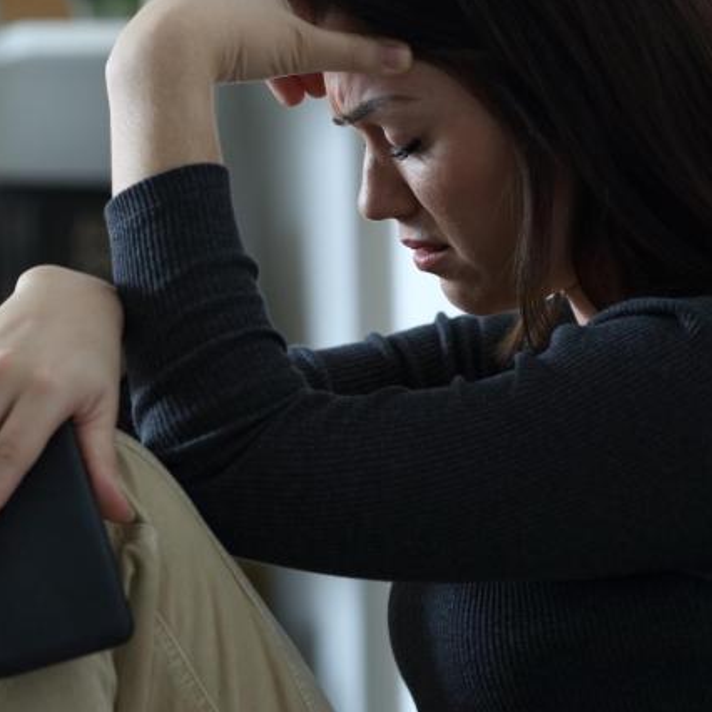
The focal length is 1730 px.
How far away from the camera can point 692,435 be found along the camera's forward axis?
87 centimetres

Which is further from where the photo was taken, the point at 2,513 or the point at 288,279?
the point at 288,279

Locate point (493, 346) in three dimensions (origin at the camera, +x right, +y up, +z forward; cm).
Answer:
(10, 1, 126)

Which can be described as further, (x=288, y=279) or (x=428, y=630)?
(x=288, y=279)

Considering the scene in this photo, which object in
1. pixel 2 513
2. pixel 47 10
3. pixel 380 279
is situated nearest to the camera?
pixel 2 513

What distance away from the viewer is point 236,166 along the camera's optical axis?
216 centimetres

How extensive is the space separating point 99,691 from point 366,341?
16.9 inches

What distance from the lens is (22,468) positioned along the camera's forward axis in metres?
0.86

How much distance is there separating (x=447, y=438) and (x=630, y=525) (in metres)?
0.10

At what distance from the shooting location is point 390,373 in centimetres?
123

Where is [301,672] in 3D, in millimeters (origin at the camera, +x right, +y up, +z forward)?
(-31, -178, 984)

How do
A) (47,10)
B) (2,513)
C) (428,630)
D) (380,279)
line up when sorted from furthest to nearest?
(47,10), (380,279), (428,630), (2,513)

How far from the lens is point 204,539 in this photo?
92cm

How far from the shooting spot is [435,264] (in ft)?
3.50

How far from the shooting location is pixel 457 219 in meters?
1.02

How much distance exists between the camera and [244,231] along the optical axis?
2172 millimetres

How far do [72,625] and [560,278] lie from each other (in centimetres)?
37

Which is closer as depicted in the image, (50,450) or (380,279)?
(50,450)

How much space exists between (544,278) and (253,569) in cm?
124

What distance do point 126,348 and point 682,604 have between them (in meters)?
0.33

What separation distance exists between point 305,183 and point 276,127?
4.7 inches

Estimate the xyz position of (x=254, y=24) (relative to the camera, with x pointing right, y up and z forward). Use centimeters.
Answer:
(-6, 19, 101)

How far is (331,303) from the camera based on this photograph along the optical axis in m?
1.94
